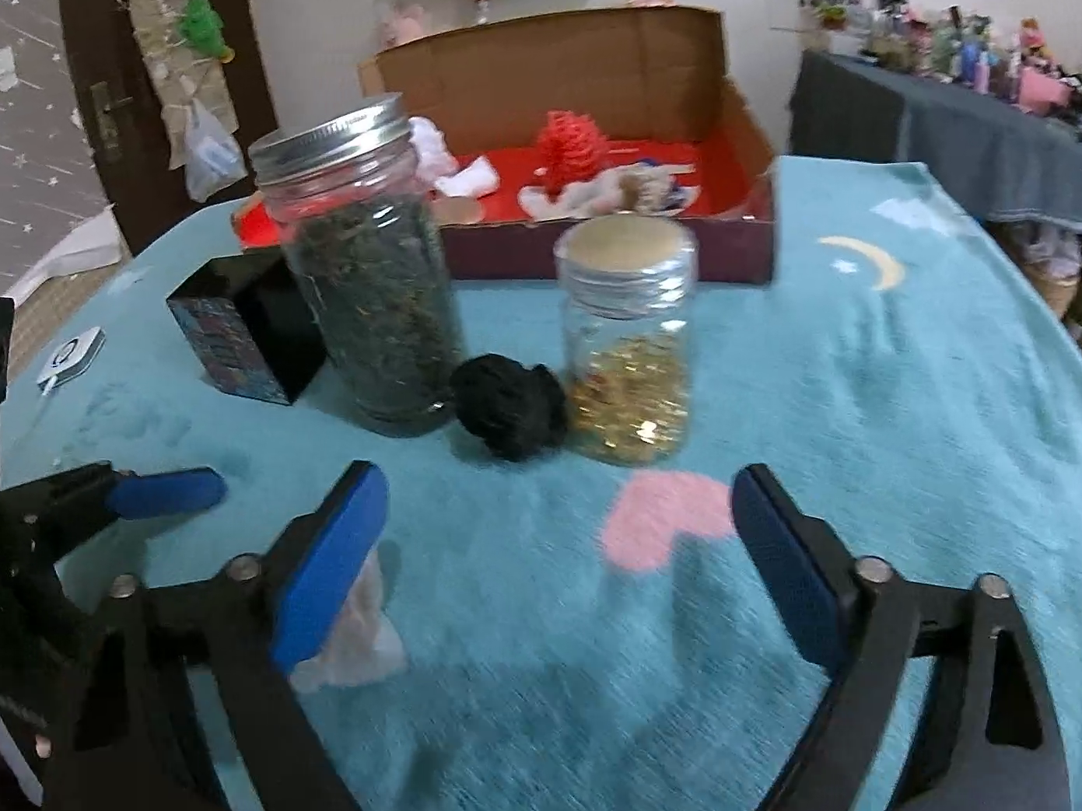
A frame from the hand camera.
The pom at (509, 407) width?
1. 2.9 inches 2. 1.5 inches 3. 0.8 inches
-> 2
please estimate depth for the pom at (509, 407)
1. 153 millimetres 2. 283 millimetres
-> 1
